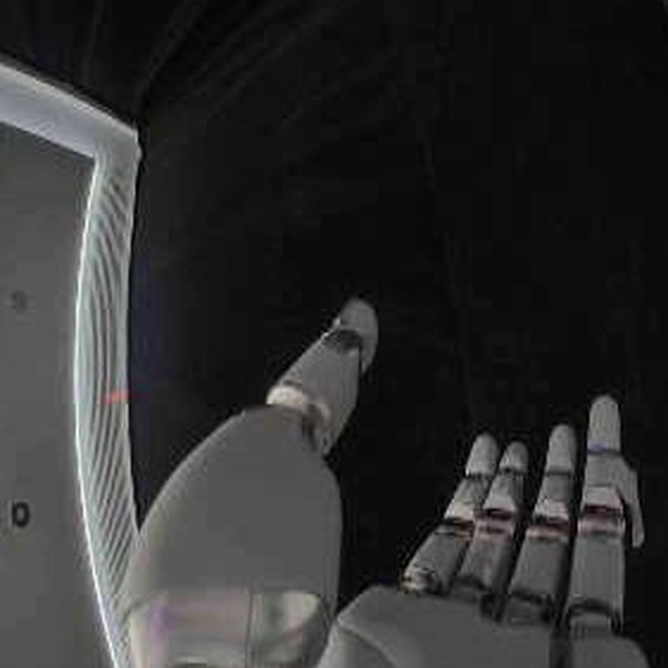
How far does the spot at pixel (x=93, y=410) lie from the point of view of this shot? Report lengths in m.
1.14m
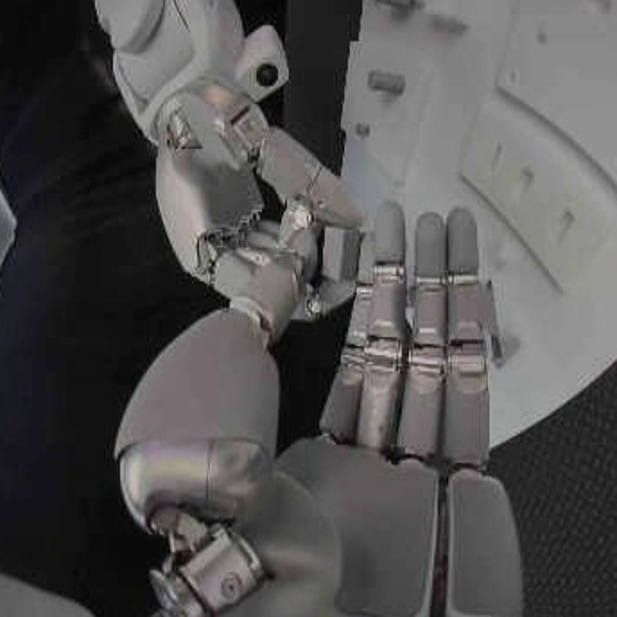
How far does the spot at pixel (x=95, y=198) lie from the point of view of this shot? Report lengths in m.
1.00m
